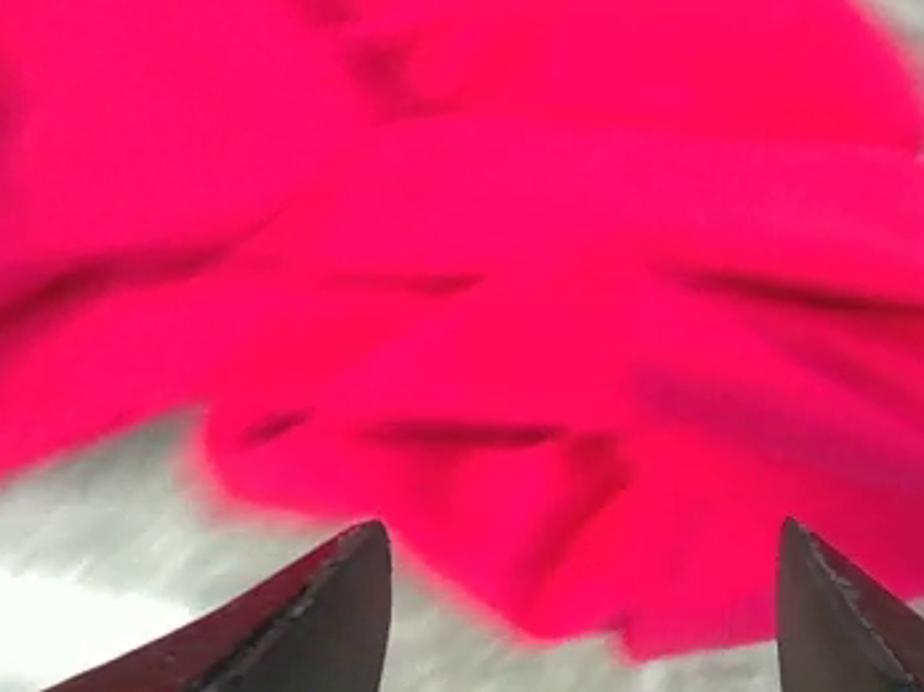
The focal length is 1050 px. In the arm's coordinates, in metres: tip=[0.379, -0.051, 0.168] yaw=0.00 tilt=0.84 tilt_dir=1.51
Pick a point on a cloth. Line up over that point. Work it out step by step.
Cloth: at (467, 166)
Spot straight below the gripper: (564, 479)
Gap right in the image ≈ -0.024 m
Gap up in the image ≈ 0.077 m
Image right, in the arm's axes = (cos(yaw), sin(yaw)) = (cos(0.00), sin(0.00)) = (1.000, 0.000)
Image up, in the arm's axes = (-sin(yaw), cos(yaw)) = (0.000, 1.000)
Move = gap right × image right + gap up × image up = -0.024 × (1.000, 0.000) + 0.077 × (0.000, 1.000) = (-0.024, 0.077) m
Target = tip + move = (0.379, -0.051) + (-0.024, 0.077) = (0.355, 0.026) m
Length of the move = √((-0.024)² + 0.077²) = 0.081 m
Lined up already (within 0.02 m)? 0.081 ≥ 0.02, so no
